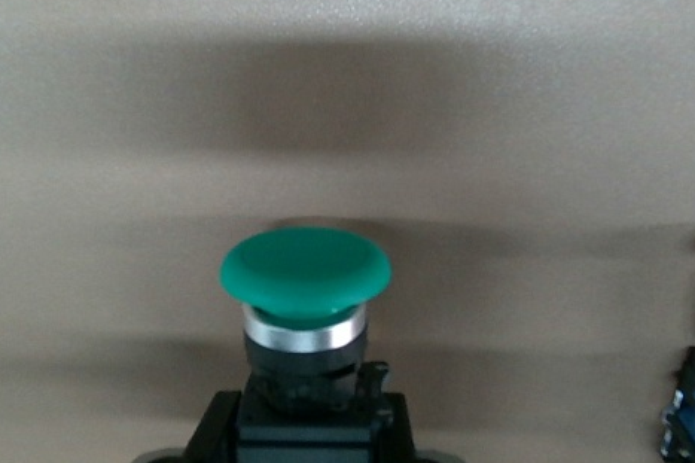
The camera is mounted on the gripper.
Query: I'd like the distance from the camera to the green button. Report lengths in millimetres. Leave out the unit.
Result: 127
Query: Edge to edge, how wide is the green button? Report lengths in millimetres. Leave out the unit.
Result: 38
